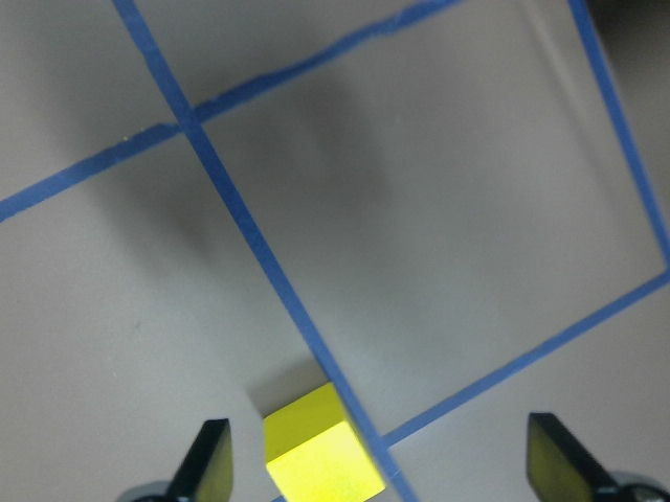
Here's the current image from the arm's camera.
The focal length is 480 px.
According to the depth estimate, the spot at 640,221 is 12.1 inches from the camera.
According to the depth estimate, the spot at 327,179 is 10.8 inches from the camera.
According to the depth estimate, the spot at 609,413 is 12.9 inches from the camera.
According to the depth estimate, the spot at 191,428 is 11.2 inches from the camera.
